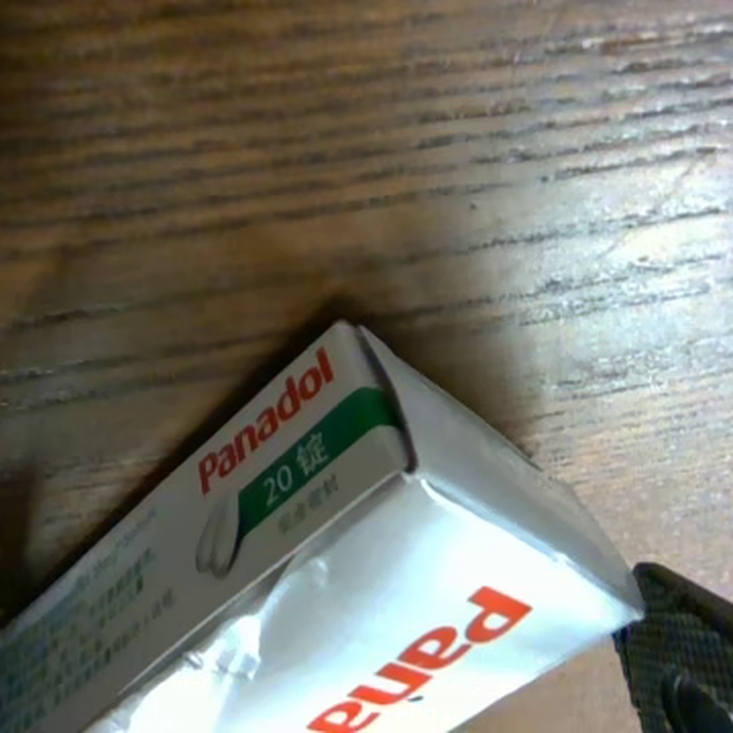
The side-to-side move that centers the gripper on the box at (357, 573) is 0.6 cm right.
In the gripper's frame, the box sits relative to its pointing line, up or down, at 2.5 cm up.
